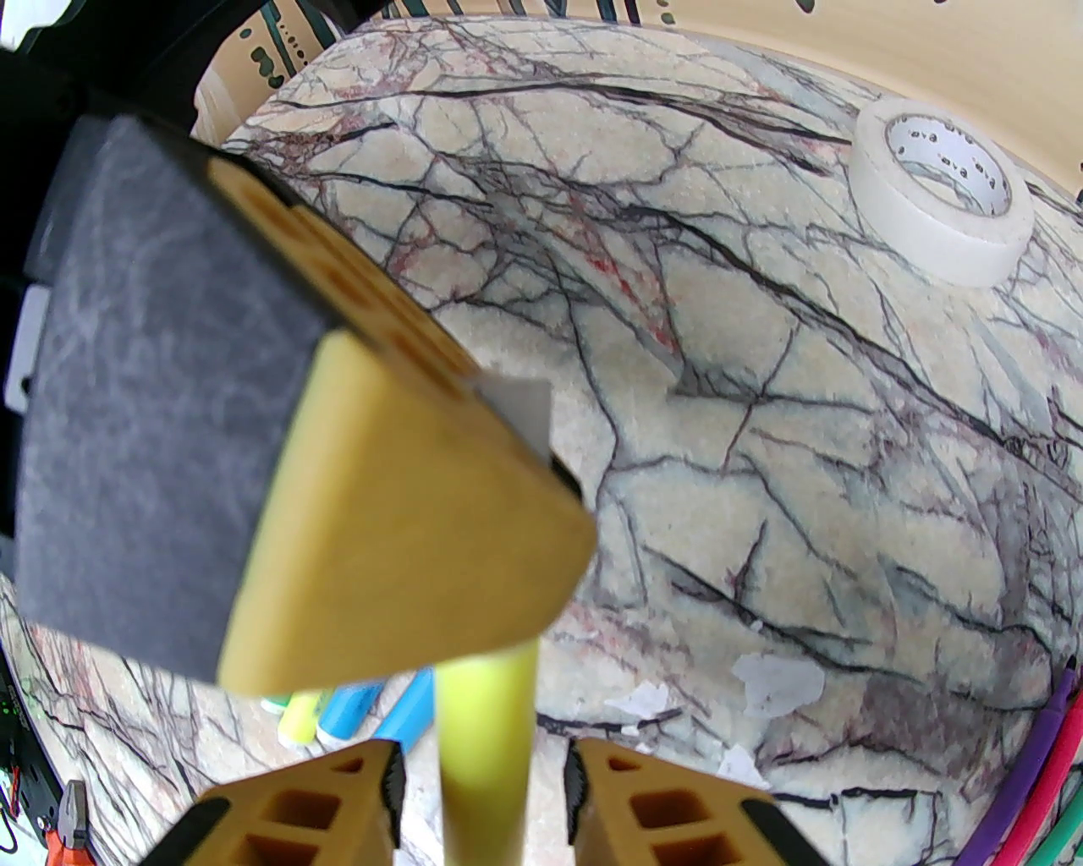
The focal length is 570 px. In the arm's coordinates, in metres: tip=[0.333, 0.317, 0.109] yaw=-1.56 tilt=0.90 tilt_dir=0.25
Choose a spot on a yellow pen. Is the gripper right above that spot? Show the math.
Yellow pen: at (486, 760)
Spot straight below the gripper: (501, 720)
Offset right in the image ≈ 0.001 m
Offset up in the image ≈ -0.006 m
Image right, in the arm's axes = (cos(yaw), sin(yaw)) = (cos(-1.56), sin(-1.56)) = (0.011, -1.000)
Image up, in the arm's axes = (-sin(yaw), cos(yaw)) = (1.000, 0.011)
Move = offset right × image right + offset up × image up = 0.001 × (0.011, -1.000) + (-0.006) × (1.000, 0.011) = (-0.006, -0.001) m
New position = tip + move = (0.333, 0.317) + (-0.006, -0.001) = (0.327, 0.316) m
Distance to move = √((-0.006)² + (-0.001)²) = 0.006 m
Lined up (within 0.02 m)? 0.006 < 0.02, so yes
